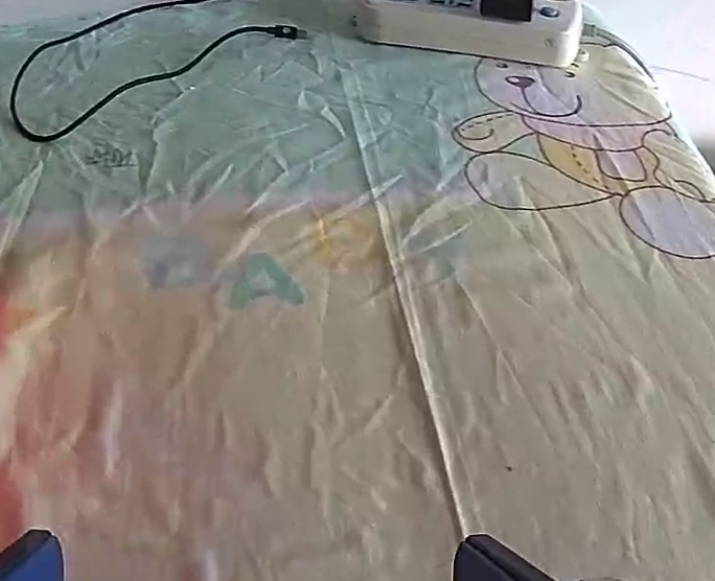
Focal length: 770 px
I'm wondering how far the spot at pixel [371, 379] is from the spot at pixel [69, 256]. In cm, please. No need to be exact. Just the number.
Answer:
17
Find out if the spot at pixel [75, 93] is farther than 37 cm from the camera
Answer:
Yes
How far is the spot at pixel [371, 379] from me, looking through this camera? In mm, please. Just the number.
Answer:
327
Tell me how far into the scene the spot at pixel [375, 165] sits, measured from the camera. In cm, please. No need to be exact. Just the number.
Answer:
44
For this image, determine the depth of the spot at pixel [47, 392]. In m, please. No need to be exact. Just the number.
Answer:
0.32
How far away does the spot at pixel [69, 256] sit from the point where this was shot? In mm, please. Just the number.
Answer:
382
